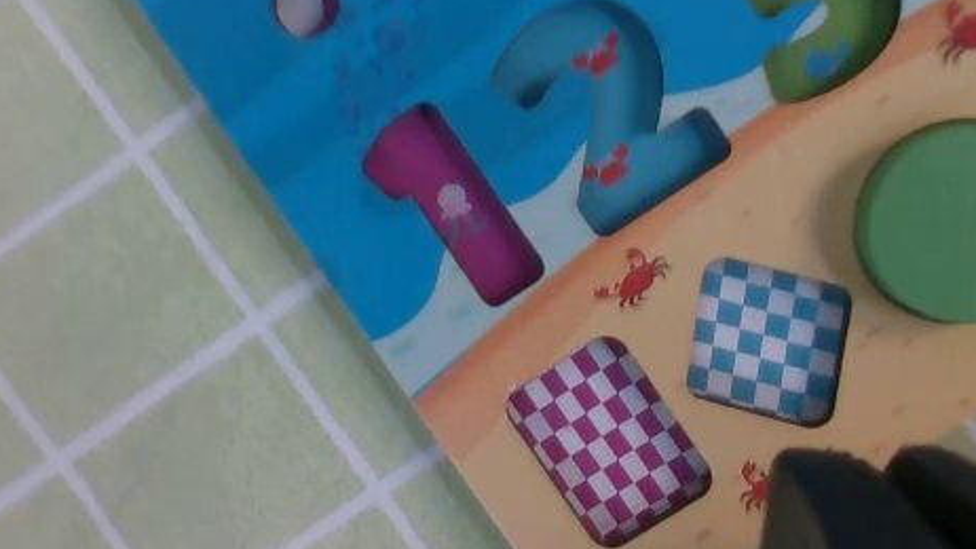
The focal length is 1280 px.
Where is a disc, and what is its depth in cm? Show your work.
Pixel: (966, 222)
Endpoints: (958, 121), (958, 322)
Span in pixels = 322 − 121 = 201 px
Real span ≈ 3.4 cm
Depth = focal length × real span / span in pixels = 1280 × 3.4 / 201 = 21.7 cm
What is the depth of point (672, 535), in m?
0.23
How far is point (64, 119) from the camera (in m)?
0.25
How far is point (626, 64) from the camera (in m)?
0.23
